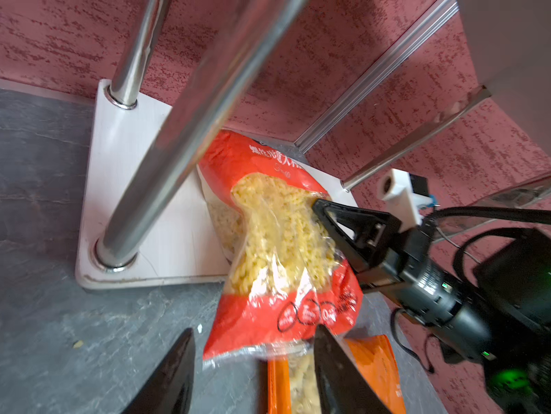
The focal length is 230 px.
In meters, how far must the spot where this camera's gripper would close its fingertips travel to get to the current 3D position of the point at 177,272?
0.113

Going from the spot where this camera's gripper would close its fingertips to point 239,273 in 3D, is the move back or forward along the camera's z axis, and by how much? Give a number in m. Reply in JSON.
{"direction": "forward", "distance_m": 0.073}

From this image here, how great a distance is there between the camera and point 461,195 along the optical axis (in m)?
0.520

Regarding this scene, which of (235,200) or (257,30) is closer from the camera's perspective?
(257,30)

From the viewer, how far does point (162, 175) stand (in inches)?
3.77

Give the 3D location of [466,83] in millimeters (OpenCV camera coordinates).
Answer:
(381, -232, 504)

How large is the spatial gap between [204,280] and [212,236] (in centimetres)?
4.1

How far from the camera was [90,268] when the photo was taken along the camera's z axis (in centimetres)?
14.3

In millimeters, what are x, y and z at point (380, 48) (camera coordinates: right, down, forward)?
(226, -323, 528)

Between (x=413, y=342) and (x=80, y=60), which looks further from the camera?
(x=413, y=342)

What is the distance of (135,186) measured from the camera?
0.356 ft

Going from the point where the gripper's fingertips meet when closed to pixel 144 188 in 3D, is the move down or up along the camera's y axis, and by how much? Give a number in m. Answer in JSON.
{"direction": "up", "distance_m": 0.058}

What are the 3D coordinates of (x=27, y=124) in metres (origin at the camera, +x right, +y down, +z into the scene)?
(-0.251, -0.078, 0.211)

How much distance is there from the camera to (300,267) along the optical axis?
20.1 centimetres

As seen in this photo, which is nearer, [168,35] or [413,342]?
[168,35]

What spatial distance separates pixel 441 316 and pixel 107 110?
0.359m

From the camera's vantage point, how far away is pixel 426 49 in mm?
536

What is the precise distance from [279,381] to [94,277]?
0.660 feet

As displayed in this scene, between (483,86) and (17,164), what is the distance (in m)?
0.621

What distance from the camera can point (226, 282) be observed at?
0.554 ft

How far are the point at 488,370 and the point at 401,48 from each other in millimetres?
567

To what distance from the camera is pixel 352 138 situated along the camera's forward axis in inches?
25.27

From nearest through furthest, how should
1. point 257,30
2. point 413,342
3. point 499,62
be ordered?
point 257,30, point 499,62, point 413,342

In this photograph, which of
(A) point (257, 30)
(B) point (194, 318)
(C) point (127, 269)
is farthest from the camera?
(B) point (194, 318)

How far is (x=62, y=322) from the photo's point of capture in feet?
0.546

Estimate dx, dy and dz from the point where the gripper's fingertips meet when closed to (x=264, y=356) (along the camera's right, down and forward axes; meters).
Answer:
(0.001, 0.053, 0.079)

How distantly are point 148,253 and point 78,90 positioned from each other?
260 mm
